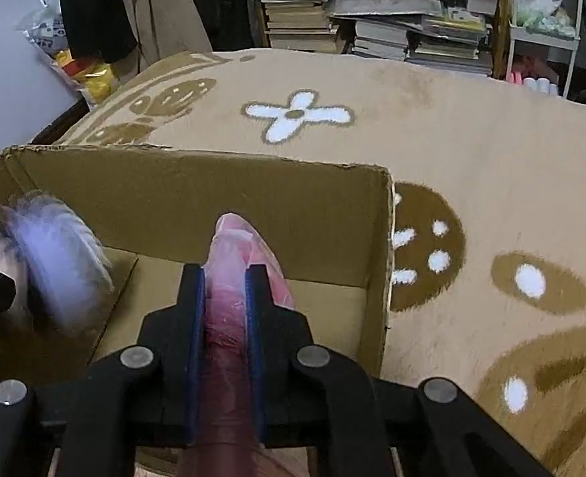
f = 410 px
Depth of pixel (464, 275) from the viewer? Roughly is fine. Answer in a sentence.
I'd say 27 cm.
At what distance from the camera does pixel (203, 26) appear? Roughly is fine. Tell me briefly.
About 102 cm from the camera.
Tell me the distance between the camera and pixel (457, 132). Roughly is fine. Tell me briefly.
37 cm, roughly.
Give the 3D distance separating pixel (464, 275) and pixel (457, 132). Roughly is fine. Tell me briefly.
Roughly 16 cm in a straight line.
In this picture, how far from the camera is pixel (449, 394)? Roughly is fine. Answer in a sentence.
It's 8 cm away.
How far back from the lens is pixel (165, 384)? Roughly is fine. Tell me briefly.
8 cm, roughly.
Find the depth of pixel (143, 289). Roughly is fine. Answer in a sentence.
It's about 28 cm away.
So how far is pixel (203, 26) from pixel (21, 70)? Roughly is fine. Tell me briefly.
Somewhere around 57 cm.
